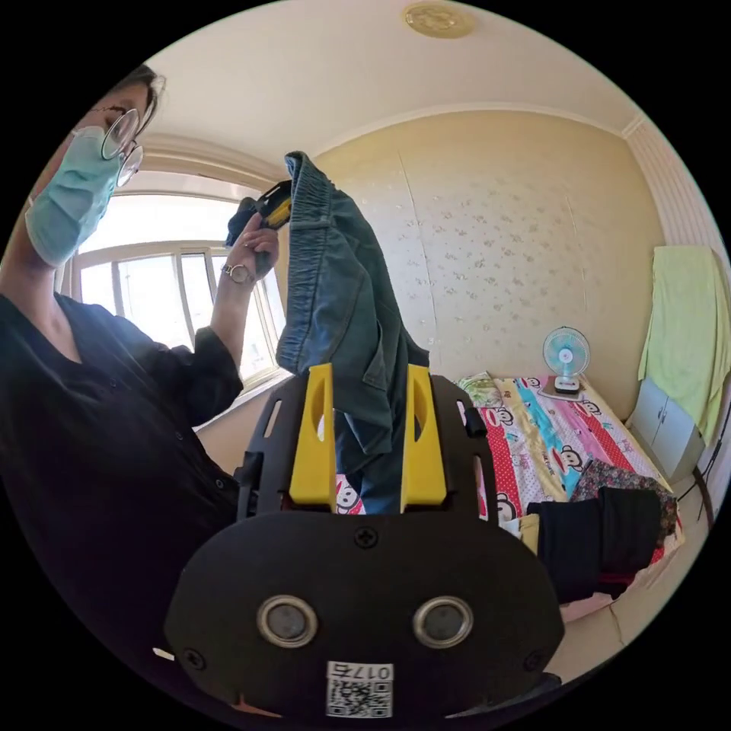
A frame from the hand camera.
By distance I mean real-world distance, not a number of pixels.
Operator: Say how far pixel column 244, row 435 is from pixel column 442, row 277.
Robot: roughly 1.85 m
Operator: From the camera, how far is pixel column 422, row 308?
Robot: It's about 1.58 m away.
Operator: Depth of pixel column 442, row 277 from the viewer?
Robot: It's roughly 1.43 m from the lens.
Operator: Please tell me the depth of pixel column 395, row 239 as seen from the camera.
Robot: Maybe 1.46 m.
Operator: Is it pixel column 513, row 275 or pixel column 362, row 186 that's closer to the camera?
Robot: The nearer one is pixel column 513, row 275.
